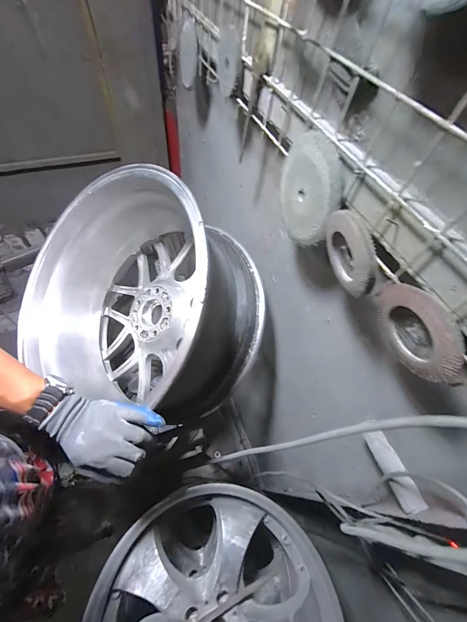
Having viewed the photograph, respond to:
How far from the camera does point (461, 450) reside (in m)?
0.287

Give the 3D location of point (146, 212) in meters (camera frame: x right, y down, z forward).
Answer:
(-0.204, -0.225, 0.586)

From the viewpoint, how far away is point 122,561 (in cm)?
49.3

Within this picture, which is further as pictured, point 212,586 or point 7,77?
point 7,77

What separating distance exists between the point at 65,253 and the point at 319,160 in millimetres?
559

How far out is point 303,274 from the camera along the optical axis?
487mm

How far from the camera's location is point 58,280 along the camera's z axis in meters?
0.583

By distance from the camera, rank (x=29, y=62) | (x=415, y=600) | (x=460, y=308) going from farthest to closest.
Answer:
1. (x=29, y=62)
2. (x=415, y=600)
3. (x=460, y=308)

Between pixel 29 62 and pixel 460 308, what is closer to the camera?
pixel 460 308

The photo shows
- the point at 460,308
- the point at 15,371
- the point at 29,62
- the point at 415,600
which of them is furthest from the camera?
the point at 29,62

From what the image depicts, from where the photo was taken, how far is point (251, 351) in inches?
20.79

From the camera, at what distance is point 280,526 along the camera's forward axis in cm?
58.1

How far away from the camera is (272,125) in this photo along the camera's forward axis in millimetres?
404

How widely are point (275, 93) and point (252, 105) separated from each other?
5.6 centimetres

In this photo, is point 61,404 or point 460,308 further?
point 61,404

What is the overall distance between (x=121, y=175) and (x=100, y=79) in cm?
113.1

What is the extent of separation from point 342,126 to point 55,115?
1.695 meters

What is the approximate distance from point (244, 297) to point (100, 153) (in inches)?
47.63

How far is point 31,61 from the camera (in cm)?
103.9

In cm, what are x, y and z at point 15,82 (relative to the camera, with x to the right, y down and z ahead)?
(-96.2, -99.9, 110.6)

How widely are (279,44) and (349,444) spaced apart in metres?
0.613

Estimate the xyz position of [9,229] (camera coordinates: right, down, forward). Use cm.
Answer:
(-117.4, -42.5, 128.0)

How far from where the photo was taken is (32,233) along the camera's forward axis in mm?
1343
